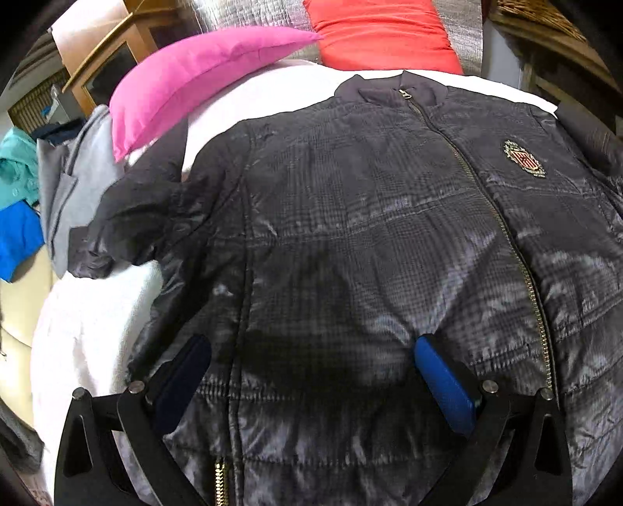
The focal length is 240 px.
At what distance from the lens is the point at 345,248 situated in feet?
0.461

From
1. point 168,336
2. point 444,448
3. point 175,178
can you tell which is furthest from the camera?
point 175,178

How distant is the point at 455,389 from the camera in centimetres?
6.5

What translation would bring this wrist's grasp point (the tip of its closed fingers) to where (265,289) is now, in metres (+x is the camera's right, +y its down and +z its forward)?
(-0.027, -0.022, 0.009)

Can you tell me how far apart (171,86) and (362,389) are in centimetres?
42.0

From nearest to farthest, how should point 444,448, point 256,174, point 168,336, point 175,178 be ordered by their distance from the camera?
1. point 444,448
2. point 168,336
3. point 175,178
4. point 256,174

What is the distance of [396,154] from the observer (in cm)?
16.9

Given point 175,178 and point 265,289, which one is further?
point 175,178

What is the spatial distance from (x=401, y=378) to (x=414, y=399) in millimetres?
12

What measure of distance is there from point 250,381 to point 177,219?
11.9 cm

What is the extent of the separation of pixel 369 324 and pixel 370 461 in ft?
0.215

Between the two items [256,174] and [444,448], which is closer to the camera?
[444,448]

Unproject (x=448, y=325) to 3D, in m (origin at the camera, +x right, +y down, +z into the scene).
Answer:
(0.064, 0.027, 0.097)

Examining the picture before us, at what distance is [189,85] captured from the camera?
0.249 metres

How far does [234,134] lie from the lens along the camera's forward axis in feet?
0.787

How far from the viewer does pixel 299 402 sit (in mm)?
98

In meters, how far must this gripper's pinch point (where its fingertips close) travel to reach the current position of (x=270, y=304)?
0.027

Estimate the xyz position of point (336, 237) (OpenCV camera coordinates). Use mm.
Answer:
(16, -19, 148)

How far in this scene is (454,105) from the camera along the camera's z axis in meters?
0.205

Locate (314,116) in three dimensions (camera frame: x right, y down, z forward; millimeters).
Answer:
(4, -176, 238)

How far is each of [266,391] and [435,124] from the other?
0.851 feet

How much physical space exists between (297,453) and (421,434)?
0.054 metres

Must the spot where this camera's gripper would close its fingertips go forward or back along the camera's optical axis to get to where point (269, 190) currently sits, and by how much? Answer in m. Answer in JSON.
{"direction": "forward", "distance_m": 0.055}

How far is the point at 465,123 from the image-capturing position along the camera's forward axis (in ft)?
0.592

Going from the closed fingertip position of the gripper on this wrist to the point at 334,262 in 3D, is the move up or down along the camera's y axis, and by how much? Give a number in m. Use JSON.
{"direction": "up", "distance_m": 0.038}

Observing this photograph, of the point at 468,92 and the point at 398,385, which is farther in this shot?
the point at 468,92

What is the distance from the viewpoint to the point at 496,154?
14.9 centimetres
